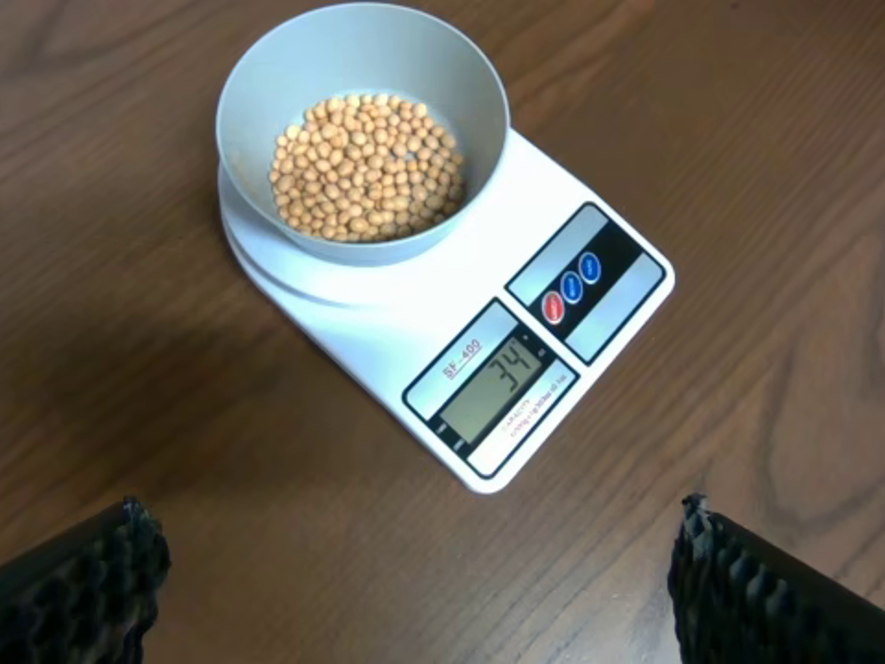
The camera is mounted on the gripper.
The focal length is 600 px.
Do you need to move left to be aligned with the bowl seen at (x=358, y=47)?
yes

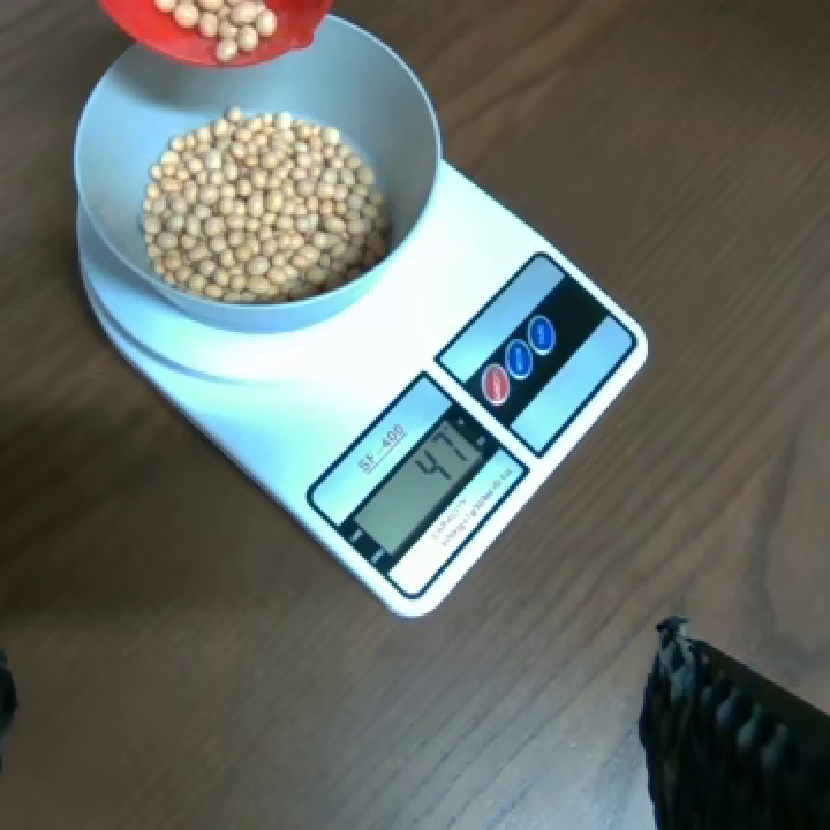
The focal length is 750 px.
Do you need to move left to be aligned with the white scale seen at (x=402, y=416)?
no

